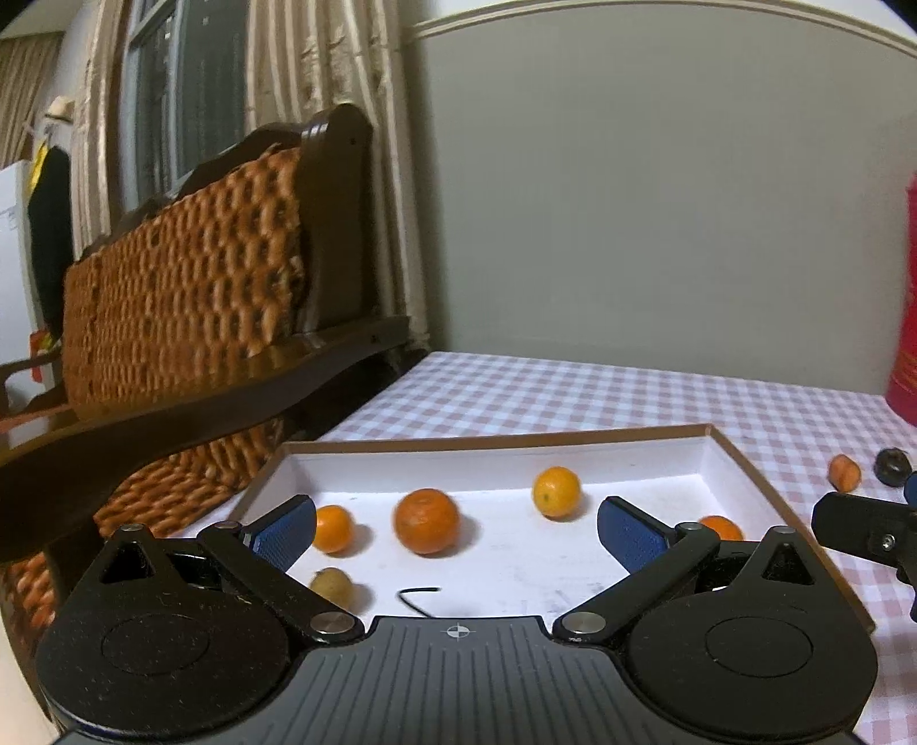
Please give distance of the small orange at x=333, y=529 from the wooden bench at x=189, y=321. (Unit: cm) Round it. about 59 centimetres
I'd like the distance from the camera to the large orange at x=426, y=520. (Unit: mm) about 242 millimetres
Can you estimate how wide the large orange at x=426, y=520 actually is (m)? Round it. about 0.04 metres
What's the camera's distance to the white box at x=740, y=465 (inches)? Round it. about 10 inches
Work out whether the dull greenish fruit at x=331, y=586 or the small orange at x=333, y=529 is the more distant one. the small orange
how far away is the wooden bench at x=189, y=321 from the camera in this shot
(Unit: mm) about 635 millimetres
